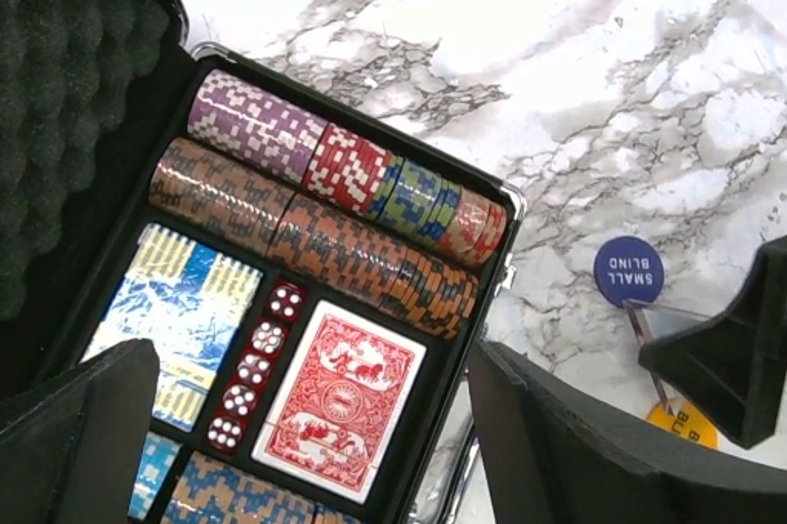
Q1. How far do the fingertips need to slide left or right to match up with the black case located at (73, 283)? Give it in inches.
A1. left 4.9

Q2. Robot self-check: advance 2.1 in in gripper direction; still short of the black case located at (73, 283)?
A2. Yes

